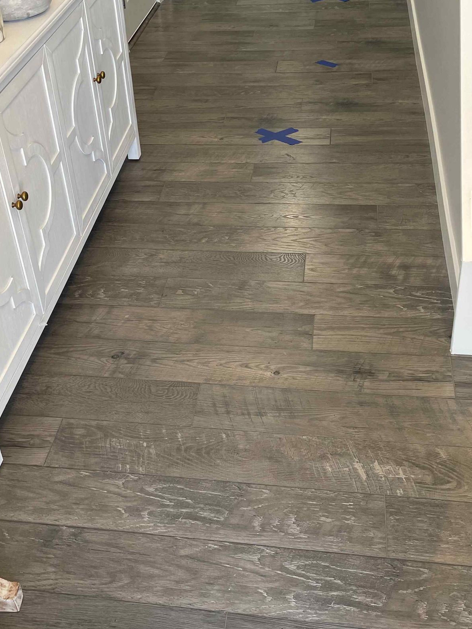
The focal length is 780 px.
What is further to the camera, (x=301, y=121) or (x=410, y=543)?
(x=301, y=121)

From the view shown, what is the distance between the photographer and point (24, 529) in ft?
5.84

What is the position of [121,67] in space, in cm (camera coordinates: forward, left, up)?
(286, 42, 92)

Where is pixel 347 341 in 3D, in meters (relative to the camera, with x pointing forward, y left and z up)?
(2.25, -0.32, -0.08)

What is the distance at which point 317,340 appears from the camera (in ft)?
7.42

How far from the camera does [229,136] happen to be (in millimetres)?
3357

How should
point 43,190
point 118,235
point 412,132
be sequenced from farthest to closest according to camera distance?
point 412,132
point 118,235
point 43,190

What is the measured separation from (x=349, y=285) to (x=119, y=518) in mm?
1066

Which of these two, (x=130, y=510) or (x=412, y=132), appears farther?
(x=412, y=132)

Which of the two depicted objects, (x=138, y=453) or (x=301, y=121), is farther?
(x=301, y=121)

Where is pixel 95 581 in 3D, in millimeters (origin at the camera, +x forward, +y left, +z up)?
(1671, 298, -567)

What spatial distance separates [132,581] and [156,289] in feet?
3.43

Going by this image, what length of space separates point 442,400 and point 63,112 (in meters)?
1.34

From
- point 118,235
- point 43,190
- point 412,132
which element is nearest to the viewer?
point 43,190

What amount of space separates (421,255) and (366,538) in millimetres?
1114

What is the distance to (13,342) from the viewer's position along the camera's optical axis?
1976 mm

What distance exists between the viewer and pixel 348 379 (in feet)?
6.98

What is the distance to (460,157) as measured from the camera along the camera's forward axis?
7.13 feet

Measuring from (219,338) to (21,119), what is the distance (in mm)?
822

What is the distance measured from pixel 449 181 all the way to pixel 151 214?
105 cm

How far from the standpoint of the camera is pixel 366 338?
88.8 inches

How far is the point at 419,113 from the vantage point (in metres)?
3.40

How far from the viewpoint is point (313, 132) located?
334 cm
